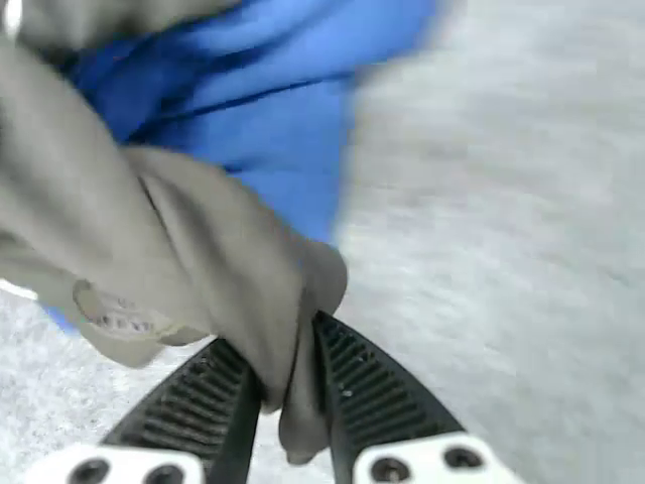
1. Where along the depth axis is the blue shirt at 271,132, counting from the camera? Give it in mm. A rough figure will do.
208 millimetres
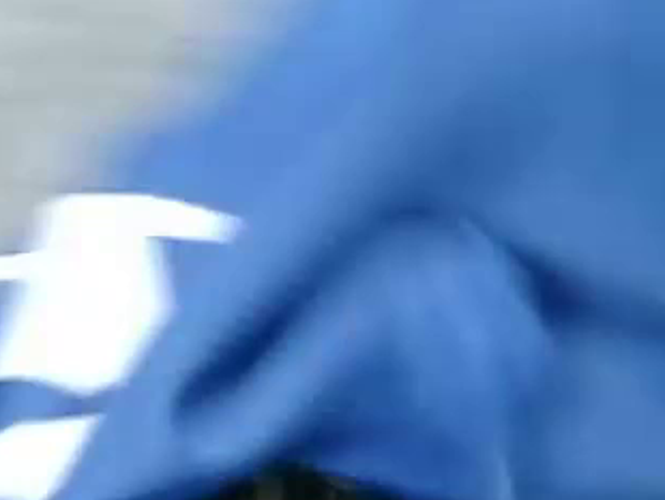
2. Where along the depth axis is the spot at 46,202, counting from the camera? Give it in mm. A rough figure will do.
156 millimetres
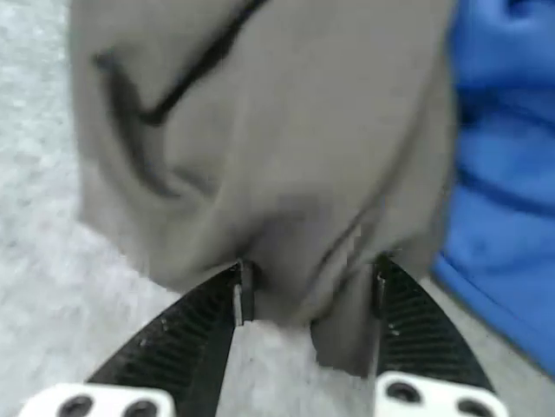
3. Where along the depth axis is the spot at 488,298, counting from the camera? Give it in mm. A rough figure will do.
142 millimetres
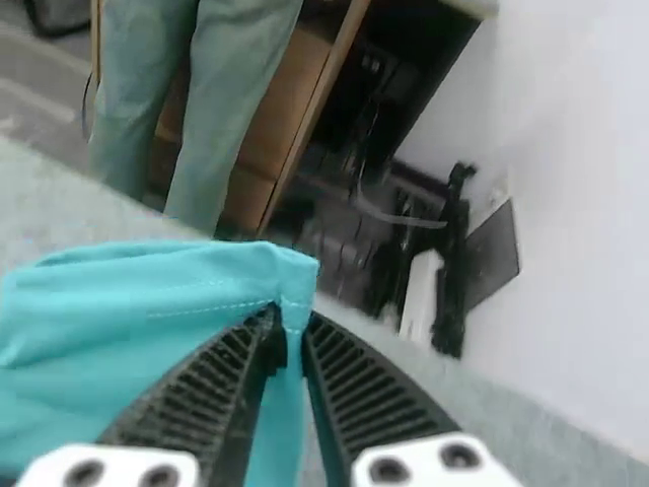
4. Where along the depth axis is the wooden cabinet at 295,122, counting from the camera? Give it in mm. A rough figure will do.
1073 millimetres
